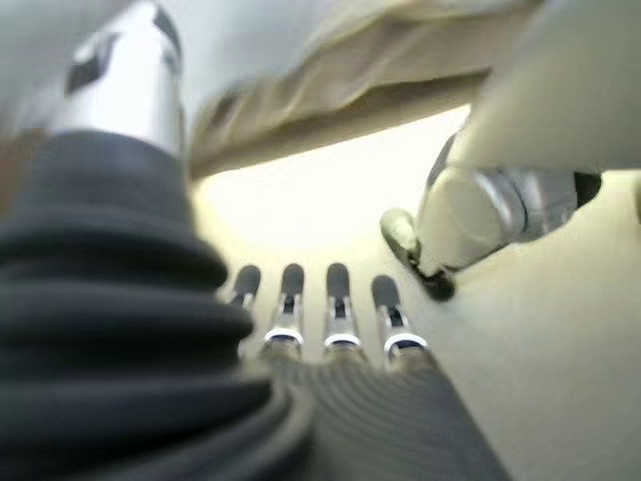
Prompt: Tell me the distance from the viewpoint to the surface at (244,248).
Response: Close to 648 mm.

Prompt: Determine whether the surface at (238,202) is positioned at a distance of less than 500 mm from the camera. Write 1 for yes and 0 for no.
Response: 0

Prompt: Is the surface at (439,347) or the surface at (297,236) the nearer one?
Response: I'd say the surface at (439,347).

